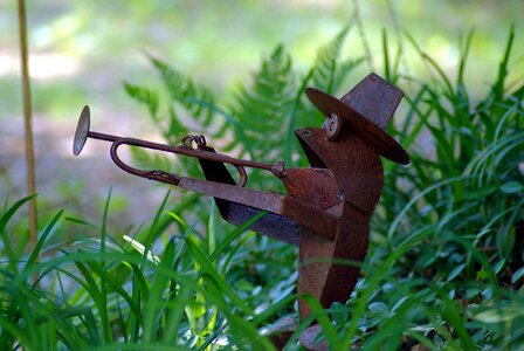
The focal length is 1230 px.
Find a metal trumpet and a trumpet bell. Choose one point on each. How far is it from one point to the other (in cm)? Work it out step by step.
Metal trumpet: at (164, 148), depth: about 112.8 cm
Trumpet bell: at (81, 131), depth: about 113.7 cm
Gap in the image plane: about 7.9 cm
Depth gap = 113.7 - 112.8 = 0.9 cm
Distance = sqrt(gap in the image plane^2 + depth gap^2) = sqrt(7.9^2 + 0.9^2) = 8.0 cm
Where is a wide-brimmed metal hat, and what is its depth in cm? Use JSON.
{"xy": [366, 114], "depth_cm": 116.8}
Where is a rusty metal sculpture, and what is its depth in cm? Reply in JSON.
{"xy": [311, 191], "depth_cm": 114.9}
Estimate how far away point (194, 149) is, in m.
1.146
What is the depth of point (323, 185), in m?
1.150
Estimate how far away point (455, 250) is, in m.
1.461
